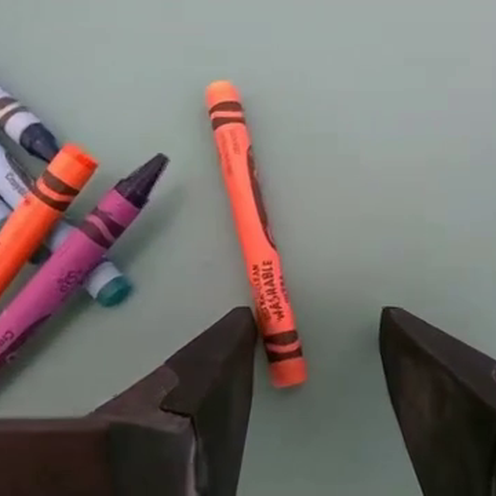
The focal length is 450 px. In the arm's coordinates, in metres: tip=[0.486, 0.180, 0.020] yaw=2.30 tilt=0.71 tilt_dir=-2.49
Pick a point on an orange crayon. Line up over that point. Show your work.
Orange crayon: at (254, 226)
Where the gripper would land: (314, 333)
Gap right in the picture ≈ -0.016 m
Gap up in the picture ≈ 0.024 m
Picture right, in the arm's axes = (cos(yaw), sin(yaw)) = (cos(2.30), sin(2.30)) = (-0.666, 0.746)
Picture up, in the arm's axes = (-sin(yaw), cos(yaw)) = (-0.746, -0.666)
Move = gap right · picture right + gap up · picture up = -0.016 · (-0.666, 0.746) + 0.024 · (-0.746, -0.666) = (-0.007, -0.028) m
Target = tip + move = (0.486, 0.180) + (-0.007, -0.028) = (0.479, 0.152) m
Length of the move = √((-0.007)² + (-0.028)²) = 0.029 m
Lined up already (within 0.02 m)? 0.029 ≥ 0.02, so no
